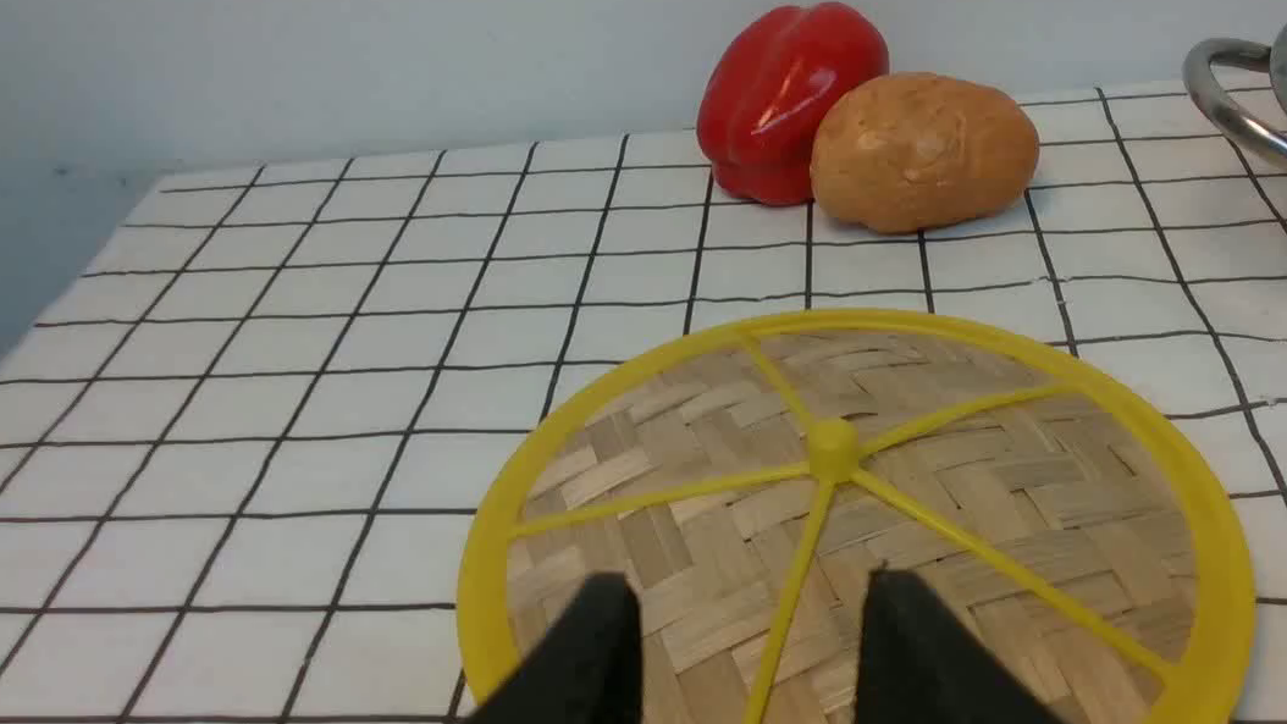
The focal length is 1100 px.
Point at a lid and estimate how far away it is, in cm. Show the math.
Position in the image: (977, 474)
Edges: (463, 555), (1249, 555)
Size in pixels = 1249 - 463 = 786 px
Real size ≈ 21.5 cm
Depth = focal length × real size / size in pixels = 1100 × 21.5 / 786 = 30.1 cm
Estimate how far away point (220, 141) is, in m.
0.569
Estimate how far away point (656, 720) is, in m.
0.262
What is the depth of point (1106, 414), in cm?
33.6
